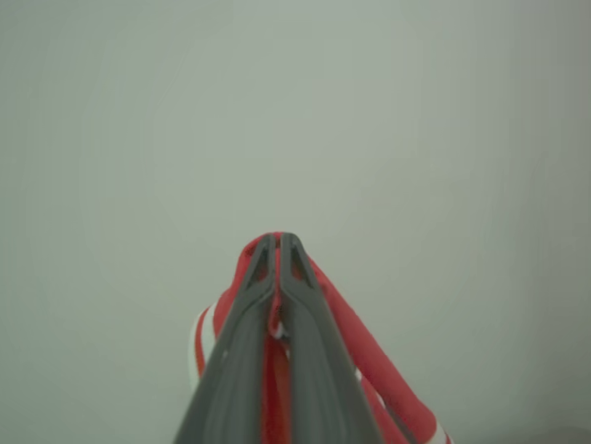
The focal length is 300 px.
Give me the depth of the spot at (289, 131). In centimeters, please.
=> 52.1
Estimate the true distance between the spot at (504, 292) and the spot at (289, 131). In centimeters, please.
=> 54.1
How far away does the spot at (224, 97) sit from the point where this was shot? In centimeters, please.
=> 49.9
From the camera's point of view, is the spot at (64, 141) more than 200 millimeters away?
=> yes
